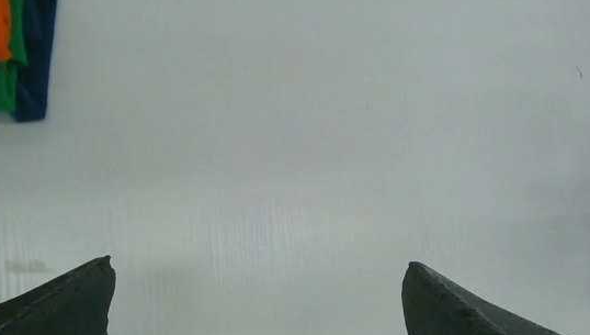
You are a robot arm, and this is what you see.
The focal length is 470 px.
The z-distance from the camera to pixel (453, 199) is 44.9 cm.
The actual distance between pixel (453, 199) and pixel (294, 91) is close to 18.2 cm.
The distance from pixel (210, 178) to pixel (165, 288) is 9.0 cm.
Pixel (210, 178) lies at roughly 37.0 cm from the camera.
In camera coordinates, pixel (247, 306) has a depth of 36.2 cm.
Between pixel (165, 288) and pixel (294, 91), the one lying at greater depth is pixel (294, 91).
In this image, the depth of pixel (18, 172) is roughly 32.3 cm.
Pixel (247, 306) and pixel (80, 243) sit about 13.2 cm from each other.
